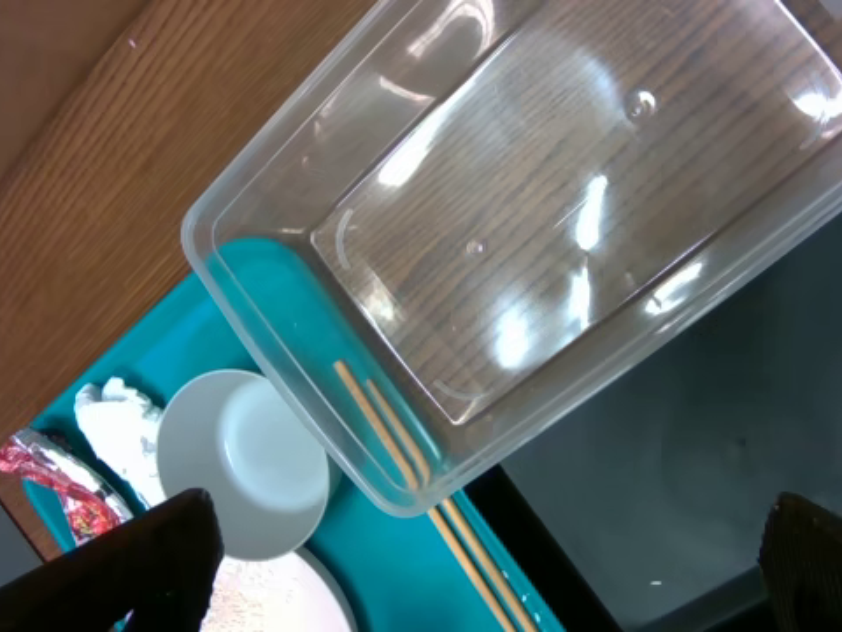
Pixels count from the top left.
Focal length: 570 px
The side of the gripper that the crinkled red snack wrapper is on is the left.
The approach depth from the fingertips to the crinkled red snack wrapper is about 24 cm.
